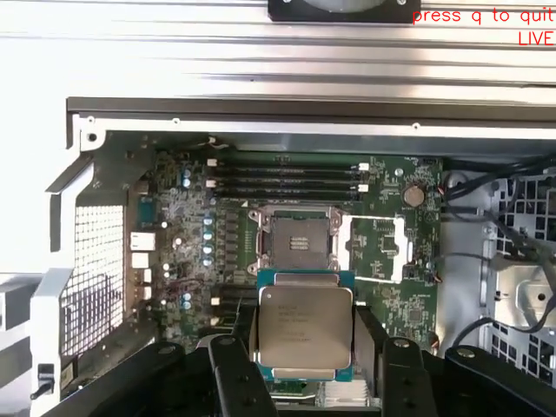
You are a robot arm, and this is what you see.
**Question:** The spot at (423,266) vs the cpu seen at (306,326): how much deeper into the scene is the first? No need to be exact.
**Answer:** 194 millimeters.

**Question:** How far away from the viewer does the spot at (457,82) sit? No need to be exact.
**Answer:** Approximately 361 millimeters.

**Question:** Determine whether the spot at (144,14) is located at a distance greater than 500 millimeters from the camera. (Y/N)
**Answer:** N

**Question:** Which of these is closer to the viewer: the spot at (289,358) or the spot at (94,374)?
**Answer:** The spot at (289,358) is closer to the camera.

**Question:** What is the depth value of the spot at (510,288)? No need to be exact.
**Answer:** The camera is 269 millimeters from the spot at (510,288).

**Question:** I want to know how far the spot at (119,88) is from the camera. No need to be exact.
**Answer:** Approximately 197 millimeters.

